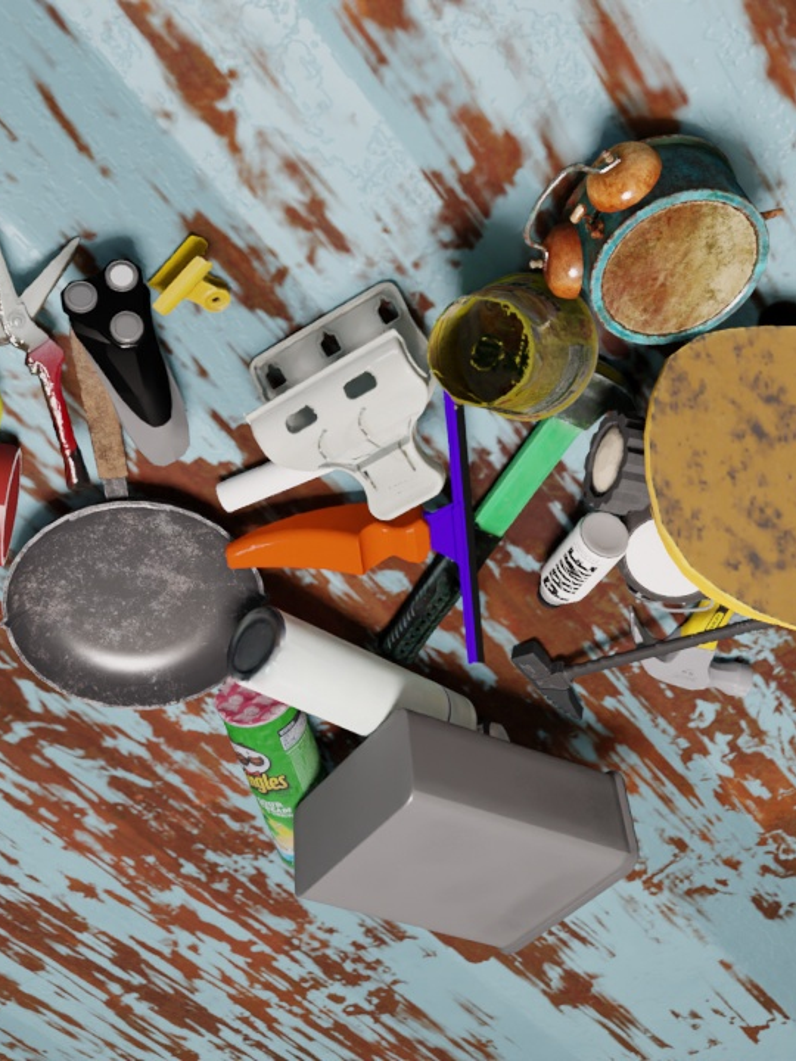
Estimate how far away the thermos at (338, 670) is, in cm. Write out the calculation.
Edges: (239, 623), (477, 728)
True span parallel to the image plane ~ 21.2 cm
Apparent span = sqrt((477 - 239)**2 + (728 - 623)**2) = 260 px
Focal length ~ 1350 px
Distance from the camera = focal length * true span / apparent span = 1350 * 21.2 / 260 = 110.1 cm
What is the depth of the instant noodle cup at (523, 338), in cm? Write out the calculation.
Edges: (427, 346), (598, 346)
True span parallel to the image plane ~ 10.9 cm
Apparent span = 598 - 427 = 171 px
Distance from the camera = focal length * true span / apparent span = 1350 * 10.9 / 171 = 86.1 cm
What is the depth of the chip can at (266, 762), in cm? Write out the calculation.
Edges: (219, 688), (292, 861)
True span parallel to the image plane ~ 16.7 cm
Apparent span = sqrt((292 - 219)**2 + (861 - 688)**2) = 188 px
Distance from the camera = focal length * true span / apparent span = 1350 * 16.7 / 188 = 119.9 cm
